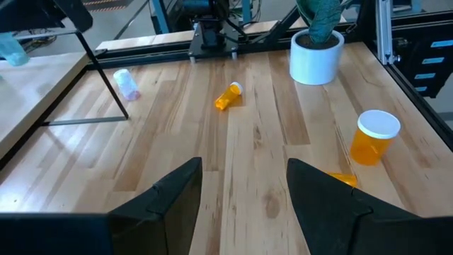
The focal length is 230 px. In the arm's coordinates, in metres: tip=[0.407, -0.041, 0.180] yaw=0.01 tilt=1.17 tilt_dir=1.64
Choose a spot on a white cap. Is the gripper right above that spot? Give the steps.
White cap: at (378, 123)
Spot straight below the gripper: below the image
Offset right in the image ~ 0.162 m
Offset up in the image ~ 0.146 m
Image right, in the arm's axes = (cos(yaw), sin(yaw)) = (cos(0.01), sin(0.01)) = (1.000, 0.010)
Image up, in the arm's axes = (-sin(yaw), cos(yaw)) = (-0.010, 1.000)
Move = offset right * image right + offset up * image up = 0.162 * (1.000, 0.010) + 0.146 * (-0.010, 1.000) = (0.161, 0.148) m
Goal = tip + move = (0.407, -0.041) + (0.161, 0.148) = (0.568, 0.107) m
Distance to move = sqrt(0.161**2 + 0.148**2) = 0.219 m
Lined up (within 0.02 m)? 0.219 >= 0.02, so no
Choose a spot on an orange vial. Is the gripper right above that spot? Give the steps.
Orange vial: at (233, 91)
Spot straight below the gripper: below the image
Offset right in the image ~ -0.023 m
Offset up in the image ~ 0.316 m
Image right, in the arm's axes = (cos(yaw), sin(yaw)) = (cos(0.01), sin(0.01)) = (1.000, 0.010)
Image up, in the arm's axes = (-sin(yaw), cos(yaw)) = (-0.010, 1.000)
Move = offset right * image right + offset up * image up = -0.023 * (1.000, 0.010) + 0.316 * (-0.010, 1.000) = (-0.026, 0.316) m
Goal = tip + move = (0.407, -0.041) + (-0.026, 0.316) = (0.381, 0.275) m
Distance to move = sqrt((-0.026)**2 + 0.316**2) = 0.317 m
Lined up (within 0.02 m)? 0.317 >= 0.02, so no
